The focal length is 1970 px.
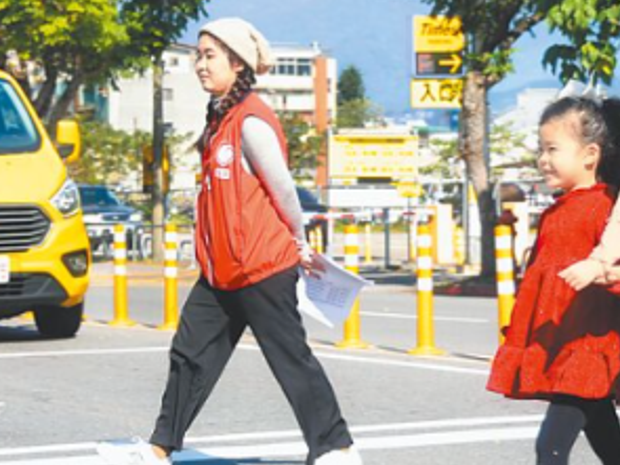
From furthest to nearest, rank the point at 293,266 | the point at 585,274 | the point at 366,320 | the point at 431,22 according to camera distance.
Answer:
1. the point at 431,22
2. the point at 366,320
3. the point at 293,266
4. the point at 585,274

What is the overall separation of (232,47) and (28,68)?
33.4 metres

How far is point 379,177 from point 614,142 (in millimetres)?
36614

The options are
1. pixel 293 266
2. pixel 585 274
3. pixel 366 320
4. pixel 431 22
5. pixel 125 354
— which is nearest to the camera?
pixel 585 274

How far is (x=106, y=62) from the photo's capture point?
34646 mm

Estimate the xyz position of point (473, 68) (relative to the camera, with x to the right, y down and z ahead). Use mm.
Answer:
(2306, -2316, 28154)

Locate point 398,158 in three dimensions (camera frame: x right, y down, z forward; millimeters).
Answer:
(1874, -1569, 42367)

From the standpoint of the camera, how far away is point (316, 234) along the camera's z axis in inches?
1440

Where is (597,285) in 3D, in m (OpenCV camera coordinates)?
(0.77, 0.14, 5.40)

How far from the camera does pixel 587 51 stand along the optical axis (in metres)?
23.8

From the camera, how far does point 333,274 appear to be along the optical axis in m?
7.67

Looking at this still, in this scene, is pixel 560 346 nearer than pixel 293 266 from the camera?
Yes

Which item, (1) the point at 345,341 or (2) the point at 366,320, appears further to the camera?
(2) the point at 366,320

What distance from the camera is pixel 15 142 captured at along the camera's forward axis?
613 inches

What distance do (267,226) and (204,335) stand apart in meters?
0.48

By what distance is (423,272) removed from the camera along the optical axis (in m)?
14.4

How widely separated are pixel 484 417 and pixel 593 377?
466 cm

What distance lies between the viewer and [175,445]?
24.3 feet

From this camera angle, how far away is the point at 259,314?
292 inches

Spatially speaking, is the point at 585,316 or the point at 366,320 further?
the point at 366,320

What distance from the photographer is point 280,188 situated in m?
7.38

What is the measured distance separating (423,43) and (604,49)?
25.8 feet

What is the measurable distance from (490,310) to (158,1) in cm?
1493
